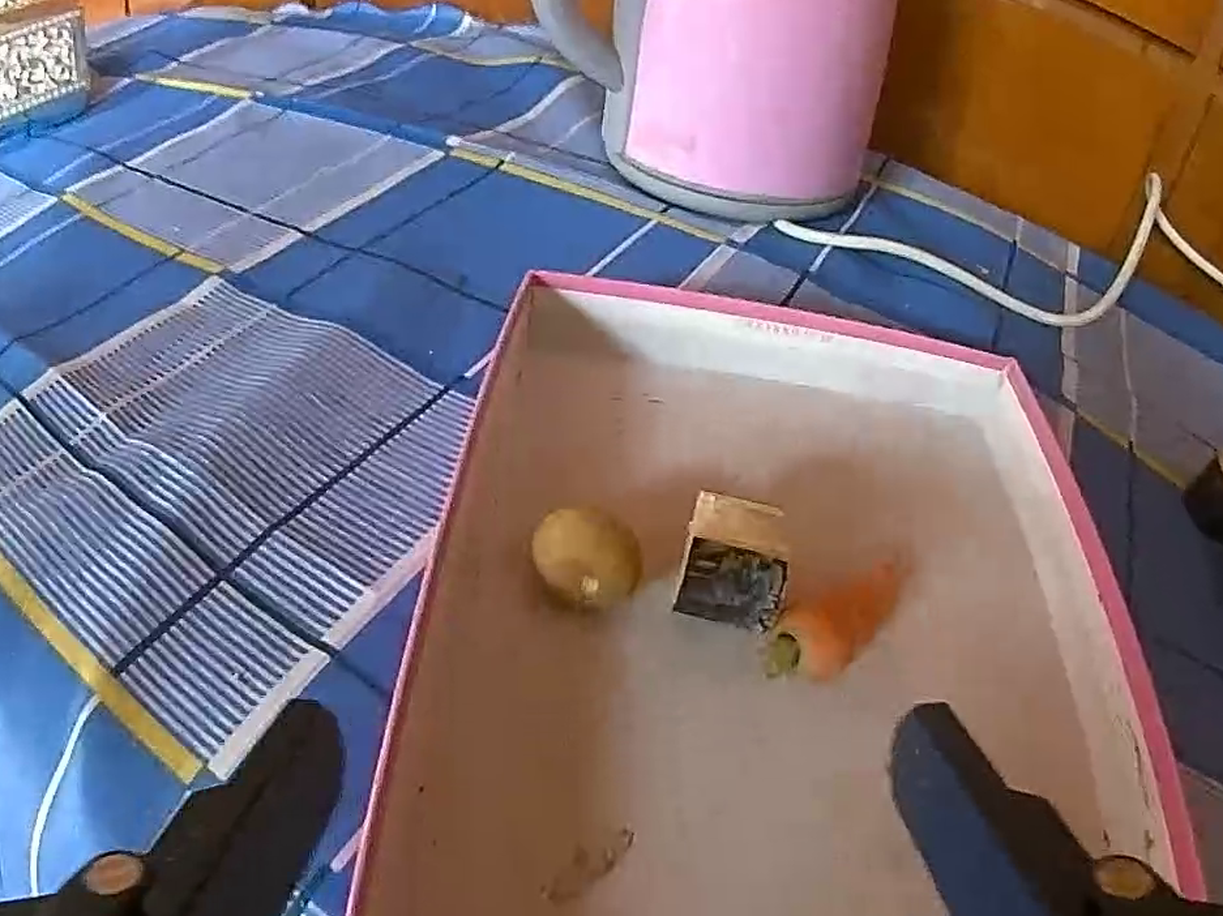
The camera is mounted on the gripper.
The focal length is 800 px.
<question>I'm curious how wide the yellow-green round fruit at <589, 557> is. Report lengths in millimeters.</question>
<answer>Roughly 28 mm.</answer>
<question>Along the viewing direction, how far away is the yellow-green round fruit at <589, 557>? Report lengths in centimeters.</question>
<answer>Roughly 20.5 cm.</answer>
